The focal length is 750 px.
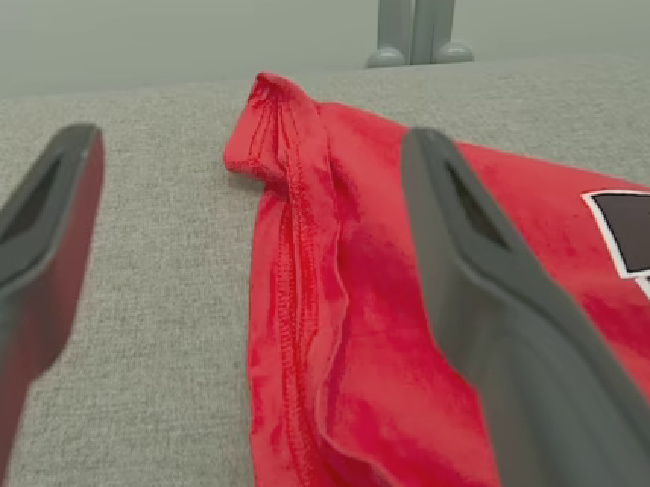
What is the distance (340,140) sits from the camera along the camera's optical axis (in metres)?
0.305

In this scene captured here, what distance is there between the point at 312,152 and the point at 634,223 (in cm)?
11.4

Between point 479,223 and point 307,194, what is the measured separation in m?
0.189

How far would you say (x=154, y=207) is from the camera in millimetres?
309

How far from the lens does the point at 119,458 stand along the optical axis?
0.220 m

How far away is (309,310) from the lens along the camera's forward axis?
25.4cm

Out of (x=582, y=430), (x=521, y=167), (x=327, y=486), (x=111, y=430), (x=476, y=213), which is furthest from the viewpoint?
(x=521, y=167)

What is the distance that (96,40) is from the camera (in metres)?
0.673

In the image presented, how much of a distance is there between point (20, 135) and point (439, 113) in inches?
8.40

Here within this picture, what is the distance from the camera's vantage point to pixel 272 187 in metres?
0.313

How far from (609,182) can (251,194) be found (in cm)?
14.0

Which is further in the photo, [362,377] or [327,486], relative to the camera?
[362,377]

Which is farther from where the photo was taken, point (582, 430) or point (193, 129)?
point (193, 129)

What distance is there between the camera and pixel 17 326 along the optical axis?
0.073 m

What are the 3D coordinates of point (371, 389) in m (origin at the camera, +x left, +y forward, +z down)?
(-0.013, 0.232, 0.042)

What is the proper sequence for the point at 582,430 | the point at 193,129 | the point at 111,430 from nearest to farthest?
the point at 582,430
the point at 111,430
the point at 193,129

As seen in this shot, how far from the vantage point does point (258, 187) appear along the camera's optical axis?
12.58 inches

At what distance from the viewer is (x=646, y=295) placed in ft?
0.774

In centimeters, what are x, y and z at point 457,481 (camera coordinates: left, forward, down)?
(-3.3, 20.9, 6.0)

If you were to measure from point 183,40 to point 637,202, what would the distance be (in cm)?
51.1

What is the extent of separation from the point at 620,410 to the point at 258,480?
140mm

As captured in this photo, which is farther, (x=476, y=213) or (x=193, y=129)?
(x=193, y=129)

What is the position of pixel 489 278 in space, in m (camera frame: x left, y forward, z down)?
(-0.018, 0.088, 0.004)
